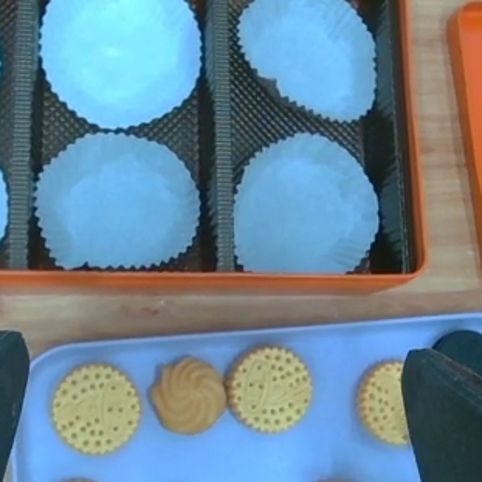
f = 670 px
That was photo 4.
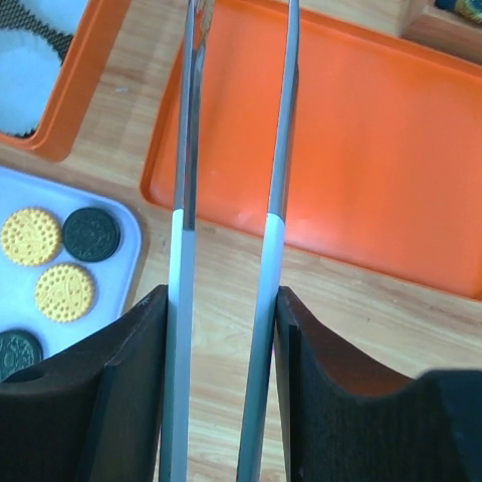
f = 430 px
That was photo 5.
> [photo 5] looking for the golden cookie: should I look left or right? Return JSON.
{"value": "left"}
